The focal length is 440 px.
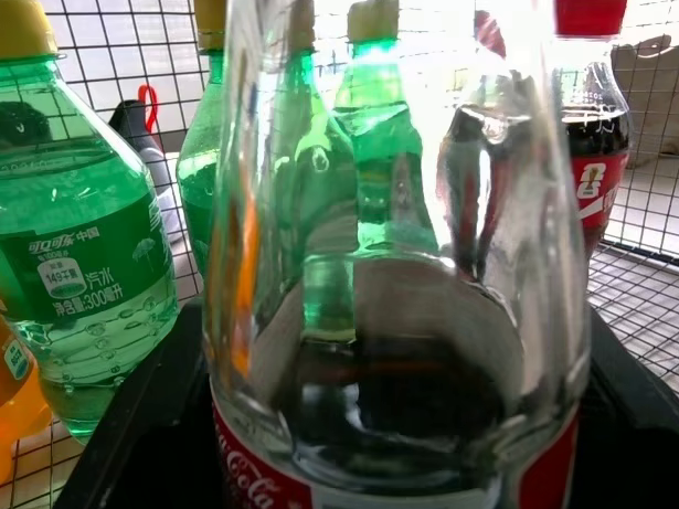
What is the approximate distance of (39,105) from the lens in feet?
0.41

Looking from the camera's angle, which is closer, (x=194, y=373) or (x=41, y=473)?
(x=194, y=373)

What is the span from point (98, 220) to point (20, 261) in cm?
2.3

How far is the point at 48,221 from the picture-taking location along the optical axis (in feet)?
0.40

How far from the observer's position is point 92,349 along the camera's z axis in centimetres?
13.8

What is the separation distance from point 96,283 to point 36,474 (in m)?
0.09

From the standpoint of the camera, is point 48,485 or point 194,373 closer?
point 194,373

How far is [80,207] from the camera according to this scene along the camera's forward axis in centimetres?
12.5

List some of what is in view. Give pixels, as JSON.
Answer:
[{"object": "glass bottle", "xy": [403, 324]}]

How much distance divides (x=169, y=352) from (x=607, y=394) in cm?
6.6

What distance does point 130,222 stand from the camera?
0.14 m

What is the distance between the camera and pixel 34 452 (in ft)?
0.56

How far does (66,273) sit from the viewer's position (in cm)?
12.5

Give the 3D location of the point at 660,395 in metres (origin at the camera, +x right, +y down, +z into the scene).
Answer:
(0.045, 0.020, 0.061)

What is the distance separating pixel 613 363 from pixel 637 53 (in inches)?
18.76

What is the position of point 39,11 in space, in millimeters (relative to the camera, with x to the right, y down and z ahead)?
(-88, -71, 127)

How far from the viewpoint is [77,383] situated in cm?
14.4
